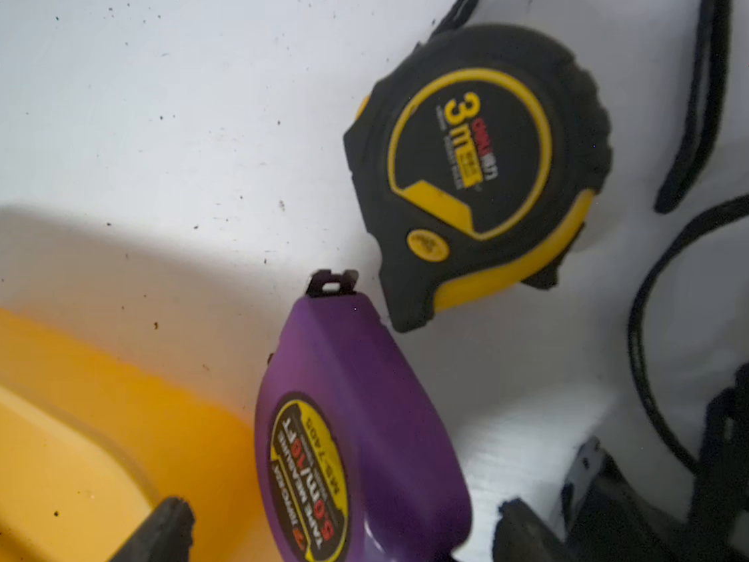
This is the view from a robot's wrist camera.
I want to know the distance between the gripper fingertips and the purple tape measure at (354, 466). 12 mm
